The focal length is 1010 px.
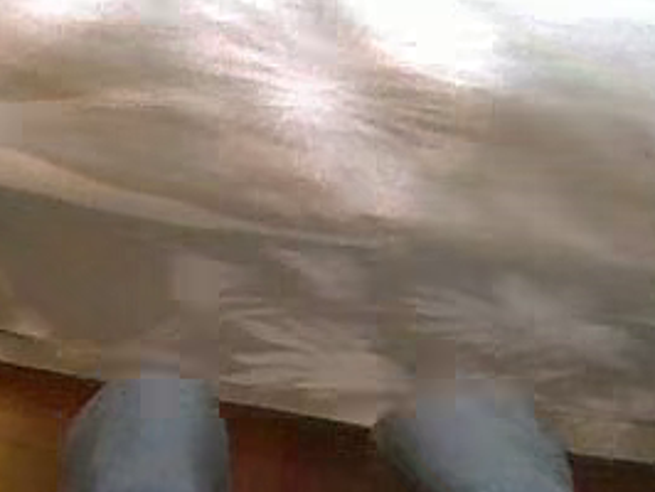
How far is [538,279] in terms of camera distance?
312 mm

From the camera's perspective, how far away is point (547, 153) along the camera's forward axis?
0.29m

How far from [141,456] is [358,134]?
21.8 centimetres

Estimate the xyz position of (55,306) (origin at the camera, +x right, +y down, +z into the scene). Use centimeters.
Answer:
(-10.6, 2.3, 37.8)

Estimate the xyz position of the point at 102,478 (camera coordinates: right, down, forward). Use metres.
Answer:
(-0.018, 0.018, 0.074)

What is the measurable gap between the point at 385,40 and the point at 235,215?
0.07m

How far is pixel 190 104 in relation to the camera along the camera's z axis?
0.29m

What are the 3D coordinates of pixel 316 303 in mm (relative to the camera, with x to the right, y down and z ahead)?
(-5, 21, 354)

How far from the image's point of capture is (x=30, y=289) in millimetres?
362

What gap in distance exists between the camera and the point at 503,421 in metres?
0.09

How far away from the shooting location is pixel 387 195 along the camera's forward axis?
29.4 cm

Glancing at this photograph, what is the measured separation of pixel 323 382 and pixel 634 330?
145mm

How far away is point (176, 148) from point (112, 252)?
59mm

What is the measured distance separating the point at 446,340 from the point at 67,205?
0.14 metres

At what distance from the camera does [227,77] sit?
0.938 ft

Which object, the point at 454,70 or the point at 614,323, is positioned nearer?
the point at 454,70

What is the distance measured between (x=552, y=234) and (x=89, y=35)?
0.470ft

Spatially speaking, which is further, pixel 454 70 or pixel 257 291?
pixel 257 291

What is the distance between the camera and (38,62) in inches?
11.28

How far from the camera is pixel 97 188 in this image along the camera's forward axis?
0.997ft
